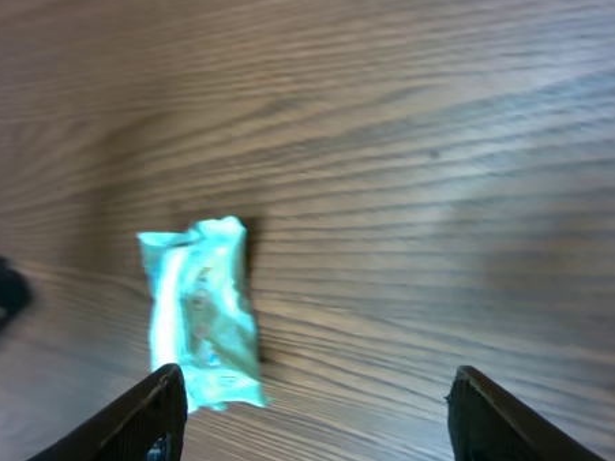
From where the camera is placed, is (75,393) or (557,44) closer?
(557,44)

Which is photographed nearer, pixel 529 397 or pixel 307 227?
pixel 529 397

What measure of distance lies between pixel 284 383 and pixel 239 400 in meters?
0.030

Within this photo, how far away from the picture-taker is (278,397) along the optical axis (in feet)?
0.922

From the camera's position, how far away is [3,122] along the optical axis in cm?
39.0

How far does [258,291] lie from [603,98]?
20.4 centimetres

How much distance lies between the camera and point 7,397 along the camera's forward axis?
448 millimetres

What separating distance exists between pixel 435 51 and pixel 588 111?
7.2cm

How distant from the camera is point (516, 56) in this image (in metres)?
0.193

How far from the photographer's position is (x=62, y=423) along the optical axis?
1.332 ft

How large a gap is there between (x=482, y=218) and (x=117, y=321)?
0.281m

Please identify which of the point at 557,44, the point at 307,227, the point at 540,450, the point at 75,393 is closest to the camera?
the point at 540,450

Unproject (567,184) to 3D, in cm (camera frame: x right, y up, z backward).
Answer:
(11.4, 2.0, -19.0)

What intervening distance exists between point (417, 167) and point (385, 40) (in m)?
0.066

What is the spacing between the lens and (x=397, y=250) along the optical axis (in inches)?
9.10

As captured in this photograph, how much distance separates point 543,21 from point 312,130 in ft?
0.394

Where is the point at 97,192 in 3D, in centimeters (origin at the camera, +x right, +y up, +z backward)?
(-16.1, 2.9, -34.1)

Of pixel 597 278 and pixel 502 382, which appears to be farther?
pixel 502 382

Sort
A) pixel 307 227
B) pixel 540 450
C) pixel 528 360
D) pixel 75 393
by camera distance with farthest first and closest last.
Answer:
1. pixel 75 393
2. pixel 307 227
3. pixel 528 360
4. pixel 540 450

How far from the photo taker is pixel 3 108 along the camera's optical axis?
0.388 m

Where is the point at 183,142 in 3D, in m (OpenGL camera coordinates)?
(-0.082, 0.058, -0.293)

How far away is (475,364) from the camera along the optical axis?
0.219 meters

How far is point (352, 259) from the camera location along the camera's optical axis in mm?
244
